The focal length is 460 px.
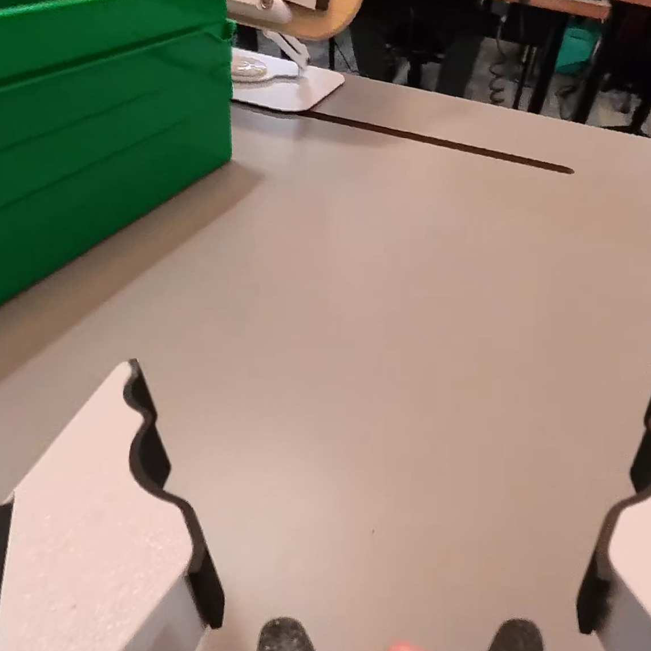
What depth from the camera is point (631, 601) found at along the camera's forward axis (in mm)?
53

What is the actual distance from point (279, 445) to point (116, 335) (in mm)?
122

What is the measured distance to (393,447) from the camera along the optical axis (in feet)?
0.743

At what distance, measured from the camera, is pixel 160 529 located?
75mm

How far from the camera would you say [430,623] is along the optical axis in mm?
164

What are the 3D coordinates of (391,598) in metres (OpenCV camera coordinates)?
(0.027, 0.112, 0.172)

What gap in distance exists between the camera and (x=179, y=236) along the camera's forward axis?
1.199 feet

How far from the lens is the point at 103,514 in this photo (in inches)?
3.10

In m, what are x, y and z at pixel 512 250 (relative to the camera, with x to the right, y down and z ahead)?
(0.157, -0.059, 0.368)

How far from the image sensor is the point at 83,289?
31.7 cm

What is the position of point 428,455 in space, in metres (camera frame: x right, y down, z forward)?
(0.054, 0.068, 0.223)

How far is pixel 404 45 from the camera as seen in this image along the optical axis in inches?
67.73

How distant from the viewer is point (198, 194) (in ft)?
1.351

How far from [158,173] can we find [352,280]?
168mm
